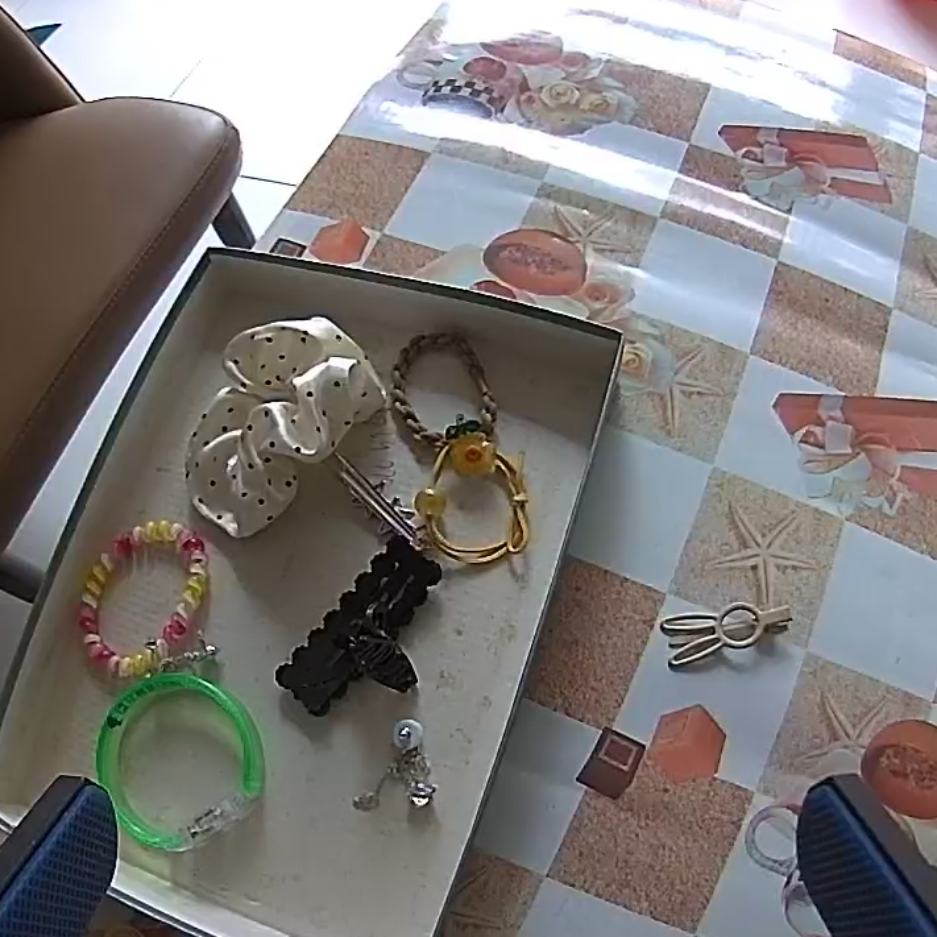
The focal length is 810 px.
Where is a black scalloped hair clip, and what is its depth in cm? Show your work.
Position in the image: (355, 639)
Edges: (313, 714), (440, 567)
Span in the image = √((440 − 313)² + (714 − 567)²) = 194 px
True span ≈ 7.9 cm
Distance from the camera = focal length × true span ÷ span in the image = 810 × 7.9 ÷ 194 = 33.0 cm
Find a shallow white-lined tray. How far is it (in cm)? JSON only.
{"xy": [326, 888], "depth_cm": 30.9}
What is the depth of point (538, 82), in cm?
42.5
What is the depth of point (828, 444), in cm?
34.7
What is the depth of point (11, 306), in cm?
57.2
